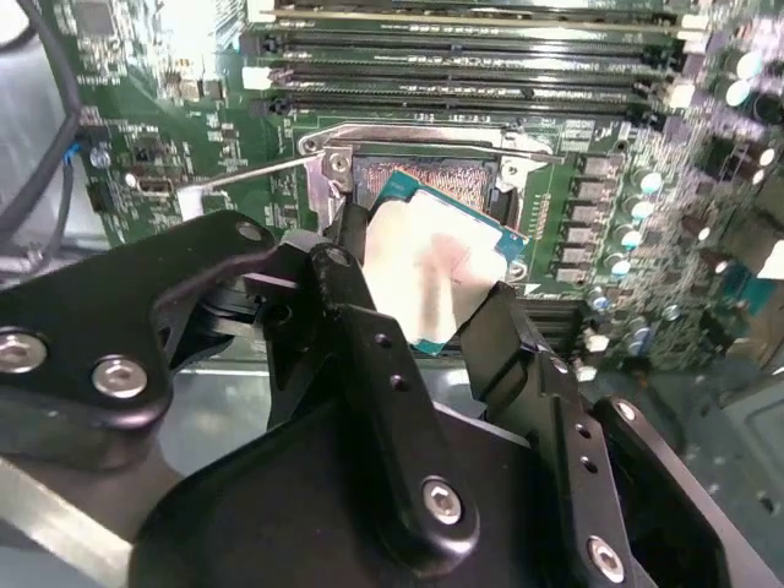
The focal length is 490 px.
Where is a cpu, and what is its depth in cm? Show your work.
Pixel: (423, 271)
Opposite edges: (366, 234), (483, 299)
Apparent span = √((483 − 366)² + (299 − 234)²) = 134 px
True span ≈ 4.2 cm
Distance from the camera = focal length × true span / apparent span = 490 × 4.2 / 134 = 15.4 cm
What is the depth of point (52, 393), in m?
0.06
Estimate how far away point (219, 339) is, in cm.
9.9
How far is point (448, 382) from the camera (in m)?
0.26
